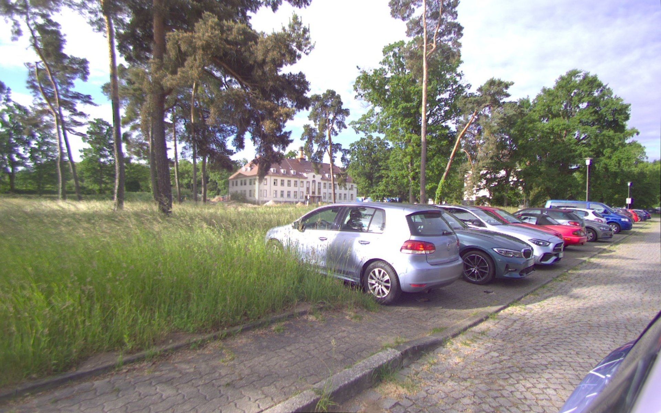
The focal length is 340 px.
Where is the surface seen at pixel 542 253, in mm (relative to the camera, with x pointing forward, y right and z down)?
(8218, 5202, 1189)

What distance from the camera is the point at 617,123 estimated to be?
6331 centimetres

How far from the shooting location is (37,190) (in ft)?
260

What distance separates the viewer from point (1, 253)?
11.3ft

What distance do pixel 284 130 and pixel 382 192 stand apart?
229 ft

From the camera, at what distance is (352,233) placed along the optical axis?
18.1ft

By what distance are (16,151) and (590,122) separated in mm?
119623

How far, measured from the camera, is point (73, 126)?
4606 cm

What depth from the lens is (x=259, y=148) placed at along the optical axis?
9744mm

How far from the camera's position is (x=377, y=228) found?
5341mm

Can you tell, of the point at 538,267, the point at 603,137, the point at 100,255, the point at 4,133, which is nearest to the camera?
the point at 100,255

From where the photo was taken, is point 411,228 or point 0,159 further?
point 0,159

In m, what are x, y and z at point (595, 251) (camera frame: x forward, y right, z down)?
(11.50, 9.05, 1.59)

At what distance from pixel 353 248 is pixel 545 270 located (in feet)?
18.0

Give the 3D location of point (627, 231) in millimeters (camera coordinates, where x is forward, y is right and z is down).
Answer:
(22020, 19400, 1782)

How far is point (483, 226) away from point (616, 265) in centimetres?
429

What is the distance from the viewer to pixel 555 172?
56428 millimetres

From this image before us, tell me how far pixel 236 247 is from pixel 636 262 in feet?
35.7

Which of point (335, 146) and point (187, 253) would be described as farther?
point (335, 146)

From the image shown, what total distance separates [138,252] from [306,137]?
59118 mm

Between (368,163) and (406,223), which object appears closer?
(406,223)

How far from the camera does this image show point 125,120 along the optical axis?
46.9 metres

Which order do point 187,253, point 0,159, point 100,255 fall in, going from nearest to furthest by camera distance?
point 100,255, point 187,253, point 0,159
